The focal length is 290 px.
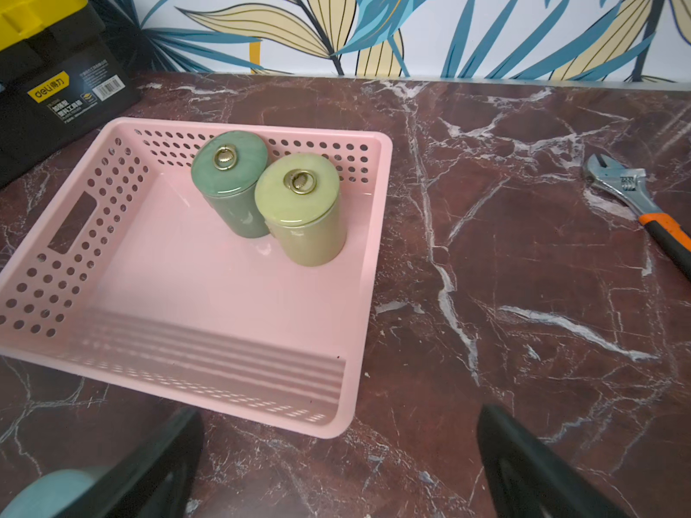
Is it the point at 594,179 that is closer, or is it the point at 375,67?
the point at 594,179

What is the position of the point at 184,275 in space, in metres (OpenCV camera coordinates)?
(-0.189, 0.018, 0.337)

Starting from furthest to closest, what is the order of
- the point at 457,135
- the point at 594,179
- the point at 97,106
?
the point at 97,106 → the point at 457,135 → the point at 594,179

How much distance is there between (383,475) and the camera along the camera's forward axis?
246 mm

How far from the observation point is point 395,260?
32.5 centimetres

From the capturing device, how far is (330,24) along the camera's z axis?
44.1cm

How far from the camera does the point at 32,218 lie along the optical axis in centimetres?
39.8

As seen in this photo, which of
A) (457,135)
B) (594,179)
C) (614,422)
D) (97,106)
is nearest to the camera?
(614,422)

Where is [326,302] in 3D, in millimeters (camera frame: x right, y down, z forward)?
(-21, 43, 308)

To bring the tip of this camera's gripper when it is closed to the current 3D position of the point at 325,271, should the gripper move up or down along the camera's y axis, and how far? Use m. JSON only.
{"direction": "up", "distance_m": 0.036}

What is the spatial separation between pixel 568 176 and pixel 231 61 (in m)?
0.554

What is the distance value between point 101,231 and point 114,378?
0.673 feet

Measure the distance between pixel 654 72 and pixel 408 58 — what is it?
34.6cm

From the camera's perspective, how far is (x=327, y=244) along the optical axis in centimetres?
29.7

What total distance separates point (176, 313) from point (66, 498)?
0.163 m

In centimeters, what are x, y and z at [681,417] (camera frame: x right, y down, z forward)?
(27.5, 12.1, 24.7)

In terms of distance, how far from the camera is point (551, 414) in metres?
0.255

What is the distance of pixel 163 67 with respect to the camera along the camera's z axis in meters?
0.548

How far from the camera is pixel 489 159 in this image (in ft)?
1.228

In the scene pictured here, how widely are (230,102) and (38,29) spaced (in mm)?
232

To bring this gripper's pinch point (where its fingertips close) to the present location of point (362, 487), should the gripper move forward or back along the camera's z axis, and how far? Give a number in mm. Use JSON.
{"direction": "forward", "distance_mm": 147}

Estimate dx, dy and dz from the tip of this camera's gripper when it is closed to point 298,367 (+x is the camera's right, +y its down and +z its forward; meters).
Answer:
(-0.045, 0.049, 0.188)

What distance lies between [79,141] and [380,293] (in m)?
0.536

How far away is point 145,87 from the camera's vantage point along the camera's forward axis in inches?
19.89

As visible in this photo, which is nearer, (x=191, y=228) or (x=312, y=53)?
(x=191, y=228)

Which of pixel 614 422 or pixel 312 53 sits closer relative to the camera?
pixel 614 422

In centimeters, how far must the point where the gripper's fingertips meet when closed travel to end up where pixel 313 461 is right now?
19.6
